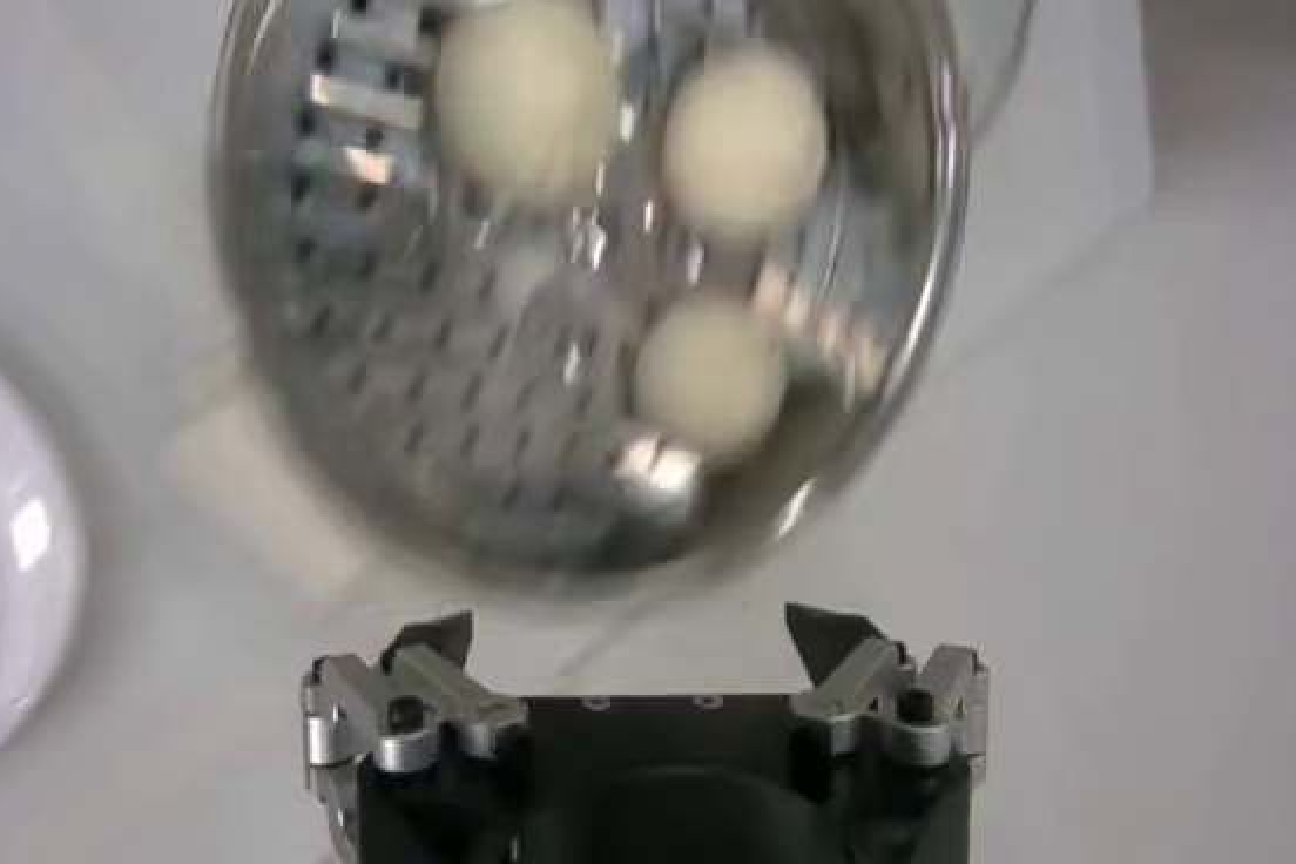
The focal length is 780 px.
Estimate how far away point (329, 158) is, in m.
0.290
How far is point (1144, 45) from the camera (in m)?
0.661
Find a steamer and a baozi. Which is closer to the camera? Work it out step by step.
Steamer: at (428, 306), depth: about 32.4 cm
Baozi: at (524, 95), depth: about 26.4 cm
Depths: 26.4 < 32.4
Closer to the camera: baozi
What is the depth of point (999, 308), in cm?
67.7
